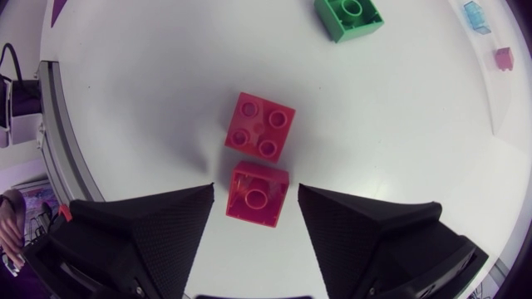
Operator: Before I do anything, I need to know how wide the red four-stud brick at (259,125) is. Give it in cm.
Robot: I'd put it at 3 centimeters.
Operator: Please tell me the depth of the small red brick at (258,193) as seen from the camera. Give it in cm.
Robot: It's roughly 11 centimeters from the lens.
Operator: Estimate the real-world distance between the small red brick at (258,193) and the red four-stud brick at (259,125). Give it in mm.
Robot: Roughly 40 millimeters in a straight line.
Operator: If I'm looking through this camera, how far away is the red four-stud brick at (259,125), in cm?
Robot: I'd say 10 centimeters.
